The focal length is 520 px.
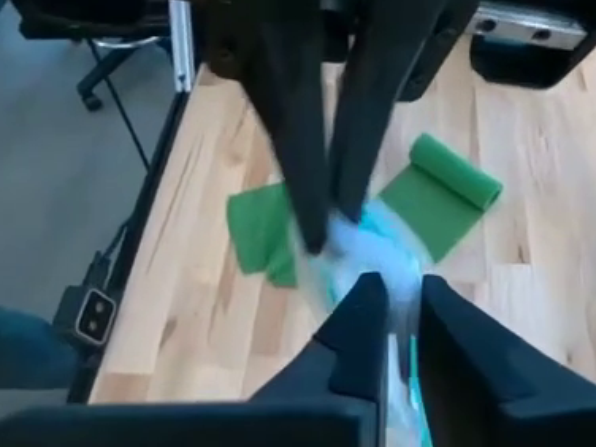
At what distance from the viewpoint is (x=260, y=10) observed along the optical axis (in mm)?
128

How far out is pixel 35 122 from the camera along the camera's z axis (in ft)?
5.923

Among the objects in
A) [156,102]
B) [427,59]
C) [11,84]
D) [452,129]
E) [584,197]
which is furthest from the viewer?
[11,84]

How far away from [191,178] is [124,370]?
219mm

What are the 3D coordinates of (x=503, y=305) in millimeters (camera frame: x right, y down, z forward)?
(191, 76, 460)

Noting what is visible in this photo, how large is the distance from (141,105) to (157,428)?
1822 millimetres

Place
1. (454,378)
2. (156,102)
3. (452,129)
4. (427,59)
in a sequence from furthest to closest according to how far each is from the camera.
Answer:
1. (156,102)
2. (452,129)
3. (427,59)
4. (454,378)

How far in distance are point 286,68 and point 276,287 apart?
1.301 ft

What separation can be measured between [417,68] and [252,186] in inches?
16.90

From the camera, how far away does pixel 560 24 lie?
0.158m

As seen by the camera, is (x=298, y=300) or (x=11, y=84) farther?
(x=11, y=84)

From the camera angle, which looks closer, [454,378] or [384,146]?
[454,378]

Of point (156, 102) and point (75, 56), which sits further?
point (75, 56)

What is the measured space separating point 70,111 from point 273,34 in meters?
1.876

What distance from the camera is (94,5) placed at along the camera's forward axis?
166 millimetres

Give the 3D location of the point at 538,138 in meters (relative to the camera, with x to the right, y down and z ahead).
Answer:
(0.271, -0.096, 0.546)

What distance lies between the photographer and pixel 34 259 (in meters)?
1.513

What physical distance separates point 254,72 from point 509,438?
0.128 meters

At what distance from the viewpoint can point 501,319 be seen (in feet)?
1.487

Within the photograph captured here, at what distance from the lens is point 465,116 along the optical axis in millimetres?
581

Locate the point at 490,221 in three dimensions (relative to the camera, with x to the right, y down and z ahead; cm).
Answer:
(19.8, -0.2, 50.5)

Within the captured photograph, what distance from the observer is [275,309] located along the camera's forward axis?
499mm

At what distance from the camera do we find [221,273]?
0.531 meters
